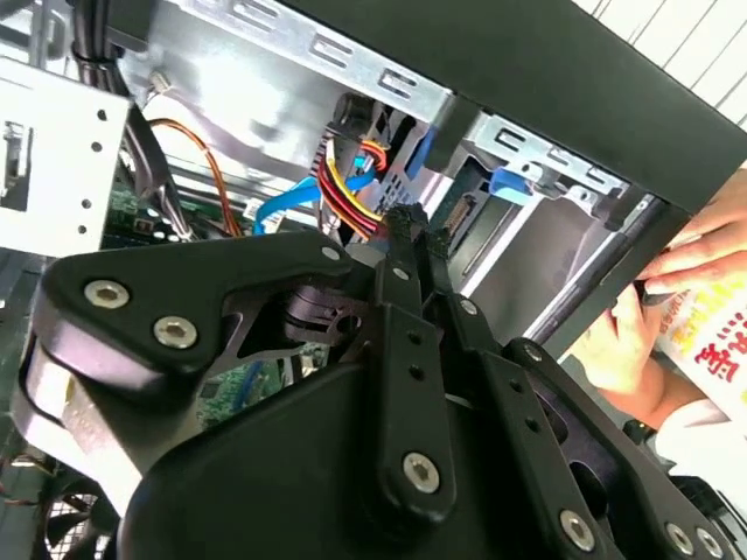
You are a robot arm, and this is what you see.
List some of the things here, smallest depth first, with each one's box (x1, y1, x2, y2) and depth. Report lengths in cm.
- black cable bundle: [72, 0, 194, 239]; 14.1 cm
- orange wire: [362, 140, 386, 172]; 21.2 cm
- blue flat cable: [405, 127, 437, 181]; 21.7 cm
- blue flat cable: [253, 168, 376, 236]; 21.9 cm
- orange wire: [149, 118, 242, 237]; 28.3 cm
- green circuit board: [105, 177, 252, 242]; 30.0 cm
- black cooling fan: [44, 478, 119, 560]; 33.8 cm
- blue flat cable: [232, 362, 263, 412]; 41.2 cm
- green circuit board: [197, 362, 284, 429]; 43.4 cm

